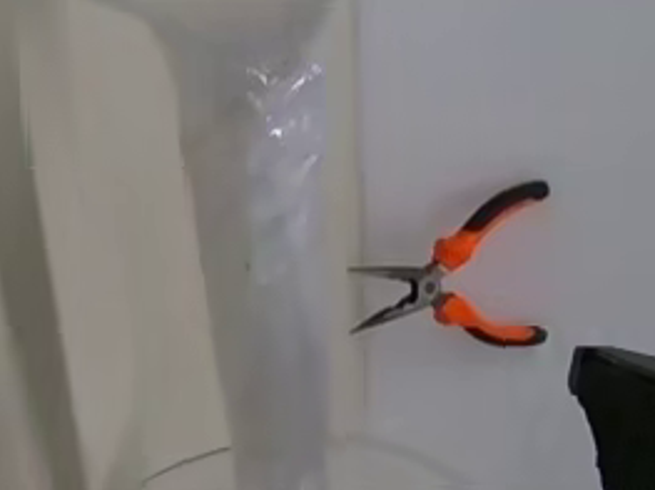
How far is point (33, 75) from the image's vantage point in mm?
134

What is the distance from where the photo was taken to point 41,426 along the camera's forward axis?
141 millimetres

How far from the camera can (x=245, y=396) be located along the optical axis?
0.12 meters

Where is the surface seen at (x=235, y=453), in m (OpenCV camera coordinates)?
(-0.012, 0.027, 0.126)

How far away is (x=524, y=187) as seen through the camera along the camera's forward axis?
0.62 meters

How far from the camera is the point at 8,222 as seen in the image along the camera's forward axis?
126 millimetres

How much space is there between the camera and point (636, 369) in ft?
0.32

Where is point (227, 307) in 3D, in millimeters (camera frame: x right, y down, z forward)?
(-11, 7, 110)

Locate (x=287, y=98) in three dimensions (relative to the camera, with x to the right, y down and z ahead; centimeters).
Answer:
(-0.4, -1.5, 10.4)

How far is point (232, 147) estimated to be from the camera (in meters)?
0.10

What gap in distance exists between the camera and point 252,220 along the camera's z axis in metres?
0.11

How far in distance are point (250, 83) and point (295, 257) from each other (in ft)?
0.07

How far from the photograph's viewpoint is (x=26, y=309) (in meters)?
0.13
